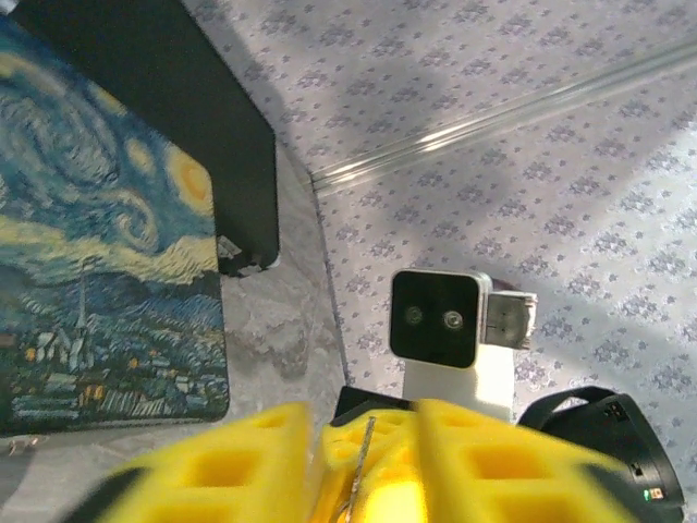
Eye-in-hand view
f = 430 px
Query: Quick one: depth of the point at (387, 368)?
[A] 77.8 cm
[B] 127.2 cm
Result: A
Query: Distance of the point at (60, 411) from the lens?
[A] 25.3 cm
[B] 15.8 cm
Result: B
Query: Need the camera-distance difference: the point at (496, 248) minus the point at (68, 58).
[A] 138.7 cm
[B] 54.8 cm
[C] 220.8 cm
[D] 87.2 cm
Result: B
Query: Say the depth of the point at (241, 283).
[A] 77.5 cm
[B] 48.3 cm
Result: B
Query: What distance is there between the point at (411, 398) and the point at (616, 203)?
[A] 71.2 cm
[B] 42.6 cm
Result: A
